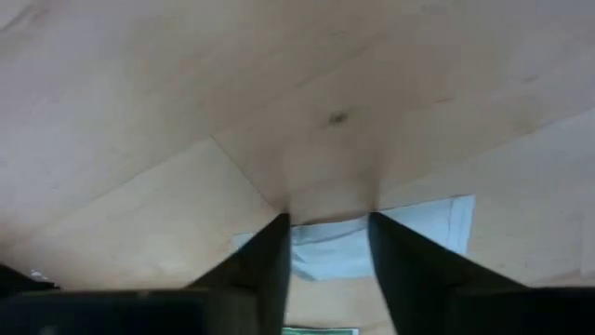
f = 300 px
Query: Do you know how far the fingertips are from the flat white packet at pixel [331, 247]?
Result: 1.1 cm.
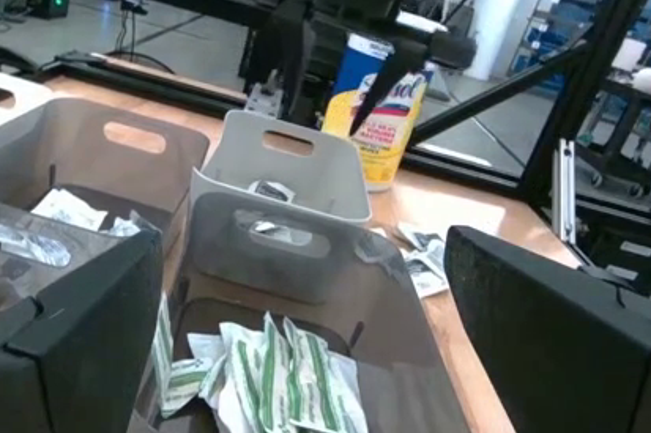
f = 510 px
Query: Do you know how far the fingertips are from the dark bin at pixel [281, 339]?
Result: 25.1 cm.
